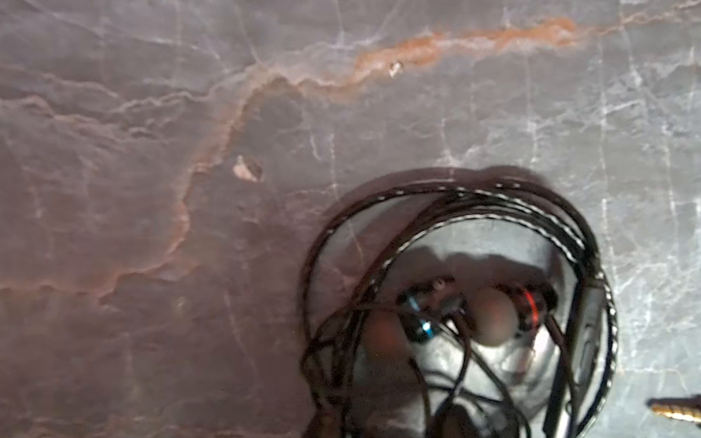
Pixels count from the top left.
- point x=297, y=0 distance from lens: 8.9 centimeters
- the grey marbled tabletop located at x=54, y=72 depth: 9.0 centimeters
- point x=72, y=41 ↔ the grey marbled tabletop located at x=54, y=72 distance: 0.7 centimeters
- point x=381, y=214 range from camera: 9.9 centimeters
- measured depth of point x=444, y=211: 9.8 centimeters
